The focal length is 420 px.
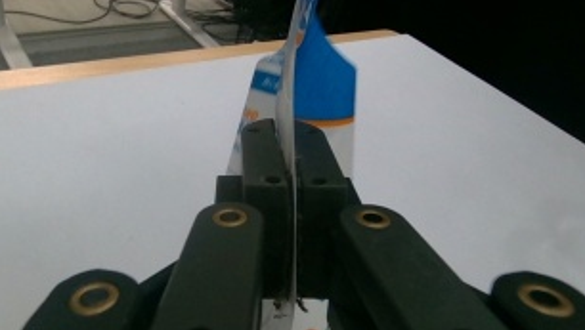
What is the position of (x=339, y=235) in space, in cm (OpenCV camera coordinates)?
(0.8, 1.3, 7.8)

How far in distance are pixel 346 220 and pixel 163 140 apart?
0.237 metres

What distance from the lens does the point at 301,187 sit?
0.088 m

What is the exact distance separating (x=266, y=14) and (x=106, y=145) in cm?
176.5

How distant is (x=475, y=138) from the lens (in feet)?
1.461

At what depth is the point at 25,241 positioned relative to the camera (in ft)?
0.652

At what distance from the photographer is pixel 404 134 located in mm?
406

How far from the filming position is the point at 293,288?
0.294 feet

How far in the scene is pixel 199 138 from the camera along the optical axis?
12.00 inches

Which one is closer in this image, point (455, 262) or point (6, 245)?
point (6, 245)

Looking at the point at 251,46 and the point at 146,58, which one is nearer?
the point at 146,58

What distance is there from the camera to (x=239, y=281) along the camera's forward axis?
0.061 metres

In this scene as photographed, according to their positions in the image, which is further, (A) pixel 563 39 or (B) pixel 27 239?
(A) pixel 563 39

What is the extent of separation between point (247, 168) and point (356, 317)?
0.124ft

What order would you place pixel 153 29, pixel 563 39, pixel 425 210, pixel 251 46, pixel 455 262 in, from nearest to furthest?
pixel 455 262, pixel 425 210, pixel 251 46, pixel 563 39, pixel 153 29

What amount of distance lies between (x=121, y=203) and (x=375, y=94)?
0.300 meters

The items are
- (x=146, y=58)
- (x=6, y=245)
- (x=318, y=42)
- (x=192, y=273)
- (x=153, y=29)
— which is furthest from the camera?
(x=153, y=29)

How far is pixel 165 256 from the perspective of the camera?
22.0cm

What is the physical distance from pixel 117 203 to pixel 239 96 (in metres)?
0.164

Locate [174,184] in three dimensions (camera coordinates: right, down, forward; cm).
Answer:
(-7.6, 1.2, 26.2)

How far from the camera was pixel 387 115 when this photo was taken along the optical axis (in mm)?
424

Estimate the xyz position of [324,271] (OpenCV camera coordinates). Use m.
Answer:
(0.006, 0.023, 0.088)

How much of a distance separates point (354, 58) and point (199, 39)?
148.0 centimetres
